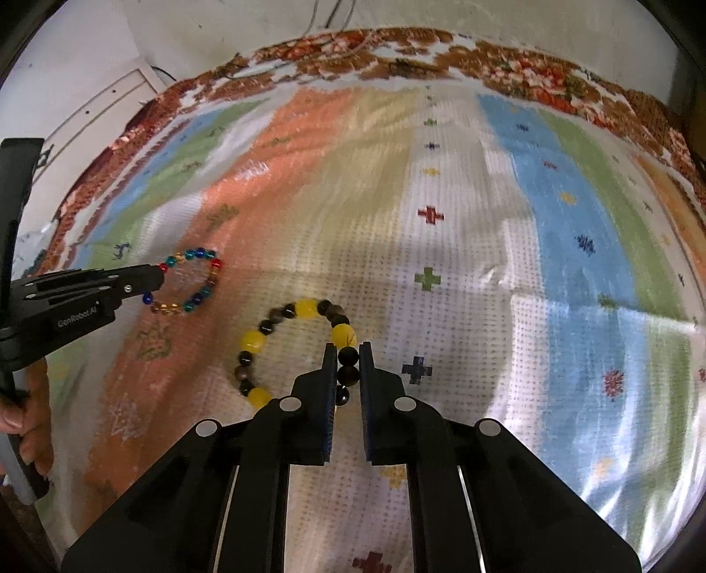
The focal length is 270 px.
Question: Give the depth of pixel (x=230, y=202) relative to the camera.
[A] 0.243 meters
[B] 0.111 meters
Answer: A

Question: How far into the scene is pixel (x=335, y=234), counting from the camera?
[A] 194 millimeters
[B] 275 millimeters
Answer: A

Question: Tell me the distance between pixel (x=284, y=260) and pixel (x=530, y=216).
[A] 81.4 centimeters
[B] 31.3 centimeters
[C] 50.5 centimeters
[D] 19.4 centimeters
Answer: D

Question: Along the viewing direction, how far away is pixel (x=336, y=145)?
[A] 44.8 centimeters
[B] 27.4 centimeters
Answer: B

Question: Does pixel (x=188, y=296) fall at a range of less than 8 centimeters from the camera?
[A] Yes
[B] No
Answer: B

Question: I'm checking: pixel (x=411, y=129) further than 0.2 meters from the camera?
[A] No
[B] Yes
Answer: B

